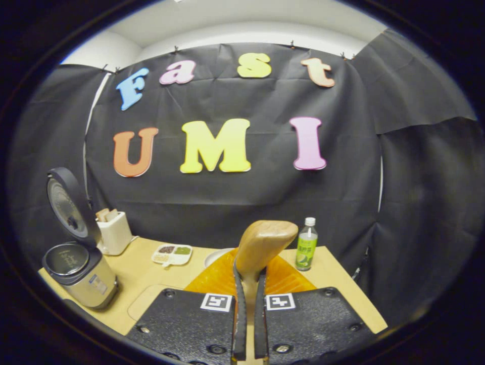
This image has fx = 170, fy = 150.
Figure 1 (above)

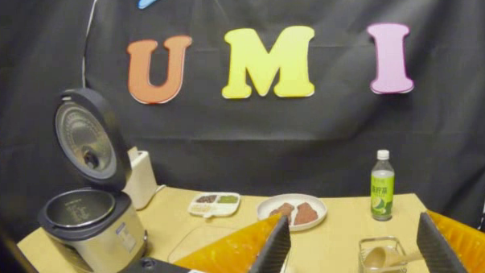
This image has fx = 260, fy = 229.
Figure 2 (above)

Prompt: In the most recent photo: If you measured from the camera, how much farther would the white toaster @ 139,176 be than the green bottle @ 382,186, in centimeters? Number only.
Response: 25.5

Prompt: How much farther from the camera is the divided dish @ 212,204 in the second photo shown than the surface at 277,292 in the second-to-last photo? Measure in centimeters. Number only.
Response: 74.8

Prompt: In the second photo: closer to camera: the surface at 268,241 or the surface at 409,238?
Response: surface at 268,241

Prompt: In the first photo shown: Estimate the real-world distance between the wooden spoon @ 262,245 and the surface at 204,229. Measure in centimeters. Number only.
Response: 76.4

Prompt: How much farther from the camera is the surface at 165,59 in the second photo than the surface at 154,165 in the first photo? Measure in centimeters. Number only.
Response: 25.4

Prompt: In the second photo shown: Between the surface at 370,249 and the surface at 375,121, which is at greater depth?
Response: surface at 375,121

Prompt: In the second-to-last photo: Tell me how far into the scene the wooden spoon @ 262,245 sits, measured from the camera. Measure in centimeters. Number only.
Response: 9.0

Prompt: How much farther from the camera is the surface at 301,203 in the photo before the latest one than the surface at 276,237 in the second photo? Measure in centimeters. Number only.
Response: 62.8

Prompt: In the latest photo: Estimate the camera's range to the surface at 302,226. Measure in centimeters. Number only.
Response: 61.3

